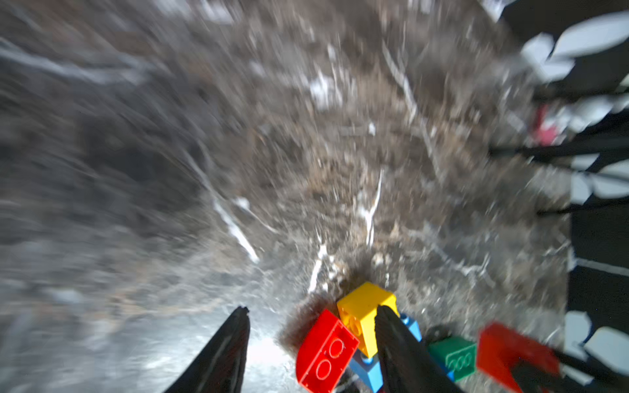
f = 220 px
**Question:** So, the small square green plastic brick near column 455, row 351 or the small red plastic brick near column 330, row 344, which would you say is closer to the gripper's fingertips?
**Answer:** The small red plastic brick

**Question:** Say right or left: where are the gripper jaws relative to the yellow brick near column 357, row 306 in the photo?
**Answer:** Left

